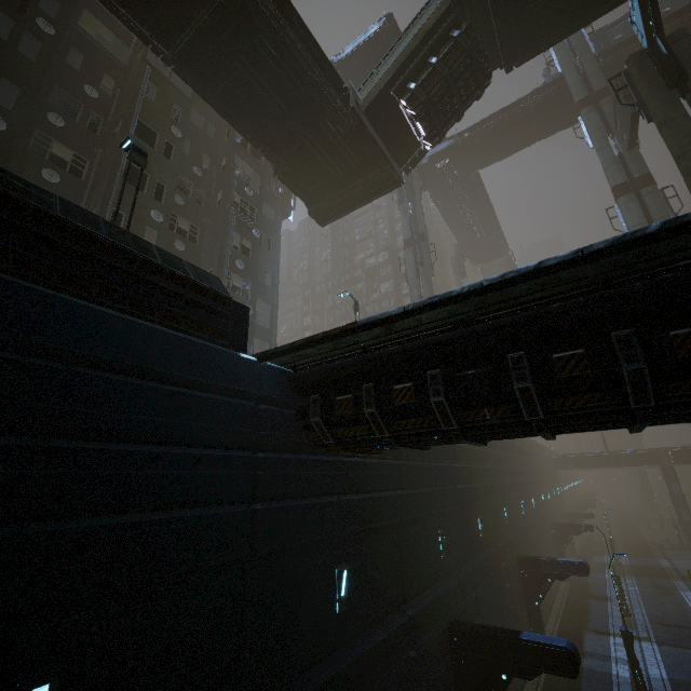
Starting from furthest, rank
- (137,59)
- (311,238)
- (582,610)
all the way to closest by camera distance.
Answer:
(311,238)
(582,610)
(137,59)

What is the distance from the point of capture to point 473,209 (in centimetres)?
4381

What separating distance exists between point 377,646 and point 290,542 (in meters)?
4.01

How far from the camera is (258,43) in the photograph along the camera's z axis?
555 inches

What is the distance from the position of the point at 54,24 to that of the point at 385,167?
16331mm

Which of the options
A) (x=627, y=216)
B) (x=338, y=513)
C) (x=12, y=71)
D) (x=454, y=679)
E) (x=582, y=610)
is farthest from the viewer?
(x=582, y=610)

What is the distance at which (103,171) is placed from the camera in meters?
16.7

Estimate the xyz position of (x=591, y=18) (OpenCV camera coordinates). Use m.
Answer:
(11.51, -15.30, 16.19)

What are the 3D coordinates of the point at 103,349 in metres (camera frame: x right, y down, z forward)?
(-3.41, 0.05, 4.87)

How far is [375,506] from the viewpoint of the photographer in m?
9.58

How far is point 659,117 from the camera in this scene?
47.9 feet

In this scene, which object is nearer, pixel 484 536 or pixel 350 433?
pixel 350 433

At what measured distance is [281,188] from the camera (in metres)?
29.8

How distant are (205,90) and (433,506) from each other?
2029 cm

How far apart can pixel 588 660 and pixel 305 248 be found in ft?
221

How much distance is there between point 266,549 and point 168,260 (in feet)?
19.2

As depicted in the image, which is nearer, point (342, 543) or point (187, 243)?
point (342, 543)

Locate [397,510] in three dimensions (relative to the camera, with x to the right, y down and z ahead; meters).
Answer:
(1.60, 5.03, 10.55)

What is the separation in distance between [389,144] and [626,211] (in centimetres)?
1747

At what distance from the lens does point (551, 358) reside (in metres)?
5.17

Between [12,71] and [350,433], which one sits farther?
[12,71]

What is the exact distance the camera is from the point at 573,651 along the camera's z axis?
9.59m

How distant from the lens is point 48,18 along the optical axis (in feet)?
49.9
